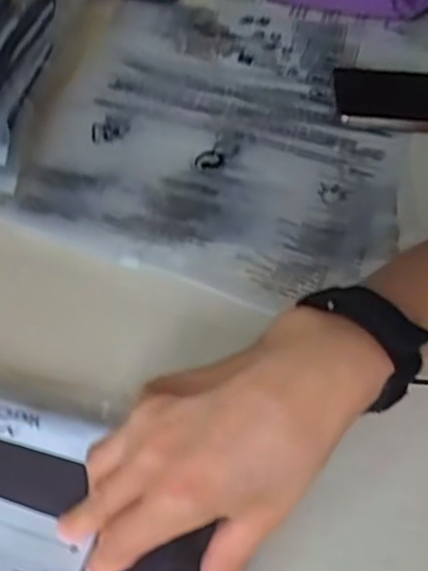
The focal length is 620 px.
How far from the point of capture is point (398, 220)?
509 mm

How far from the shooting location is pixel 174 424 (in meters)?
0.251

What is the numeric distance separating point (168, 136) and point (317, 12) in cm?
25.8

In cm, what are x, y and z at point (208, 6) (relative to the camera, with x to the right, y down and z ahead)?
(-0.8, -28.4, 72.5)

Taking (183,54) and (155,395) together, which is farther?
(183,54)

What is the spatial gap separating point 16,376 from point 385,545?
246 mm

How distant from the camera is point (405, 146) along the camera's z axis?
0.583m

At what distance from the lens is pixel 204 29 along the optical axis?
2.289 ft

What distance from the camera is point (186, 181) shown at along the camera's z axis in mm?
527

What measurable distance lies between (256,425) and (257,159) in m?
0.347

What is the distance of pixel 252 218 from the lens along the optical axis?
49.7 centimetres

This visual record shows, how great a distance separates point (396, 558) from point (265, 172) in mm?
327

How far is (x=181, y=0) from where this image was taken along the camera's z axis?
72.9 centimetres

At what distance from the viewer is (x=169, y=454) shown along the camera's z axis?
0.245 m

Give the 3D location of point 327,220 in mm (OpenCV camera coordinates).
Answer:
(87, -45, 502)

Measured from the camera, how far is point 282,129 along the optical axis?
1.922ft

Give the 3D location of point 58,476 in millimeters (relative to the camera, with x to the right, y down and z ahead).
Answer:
(-86, 106, 328)

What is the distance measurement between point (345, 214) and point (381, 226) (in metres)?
0.029

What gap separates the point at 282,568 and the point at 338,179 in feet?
1.067
